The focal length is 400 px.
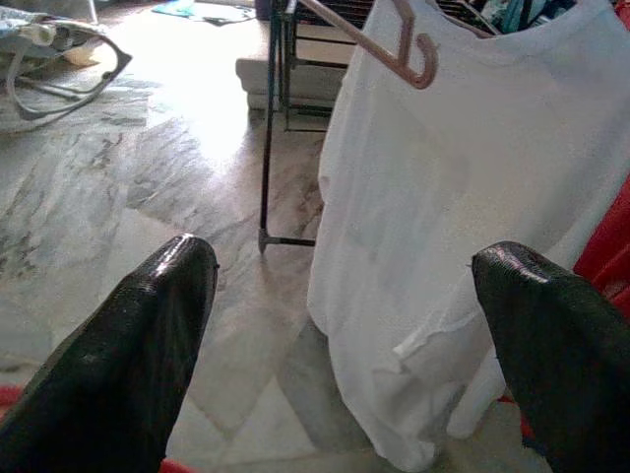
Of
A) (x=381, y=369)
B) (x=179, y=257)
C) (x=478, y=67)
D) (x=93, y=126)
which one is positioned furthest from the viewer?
(x=93, y=126)

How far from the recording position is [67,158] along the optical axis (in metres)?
1.18

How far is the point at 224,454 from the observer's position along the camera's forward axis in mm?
650

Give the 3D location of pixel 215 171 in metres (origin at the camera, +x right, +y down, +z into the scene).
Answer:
(-0.301, -0.187, 1.195)

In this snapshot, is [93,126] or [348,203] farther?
[93,126]

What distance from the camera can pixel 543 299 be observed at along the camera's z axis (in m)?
0.07

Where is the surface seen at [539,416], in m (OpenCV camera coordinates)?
(0.043, 0.035, 0.078)

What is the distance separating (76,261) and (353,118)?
0.73 m

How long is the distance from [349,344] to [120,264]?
1.837 feet

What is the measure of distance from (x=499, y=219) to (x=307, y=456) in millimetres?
514

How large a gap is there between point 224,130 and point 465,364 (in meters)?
1.19

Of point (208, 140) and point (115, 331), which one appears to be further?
point (208, 140)

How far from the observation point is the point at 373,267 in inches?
22.77

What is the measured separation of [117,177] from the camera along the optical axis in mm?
1129

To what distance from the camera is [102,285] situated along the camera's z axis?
86.6 centimetres

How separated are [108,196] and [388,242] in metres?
0.85

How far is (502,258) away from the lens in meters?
0.09

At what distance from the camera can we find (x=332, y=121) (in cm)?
61.0

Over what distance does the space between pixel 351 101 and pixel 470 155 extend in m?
0.22

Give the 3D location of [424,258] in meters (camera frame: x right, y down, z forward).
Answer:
(0.124, 0.027, 0.459)

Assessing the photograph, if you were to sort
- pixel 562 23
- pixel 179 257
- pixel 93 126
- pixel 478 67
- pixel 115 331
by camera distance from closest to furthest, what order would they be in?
pixel 115 331, pixel 179 257, pixel 562 23, pixel 478 67, pixel 93 126

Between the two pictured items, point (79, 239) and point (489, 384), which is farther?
point (79, 239)

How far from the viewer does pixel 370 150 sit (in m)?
0.52
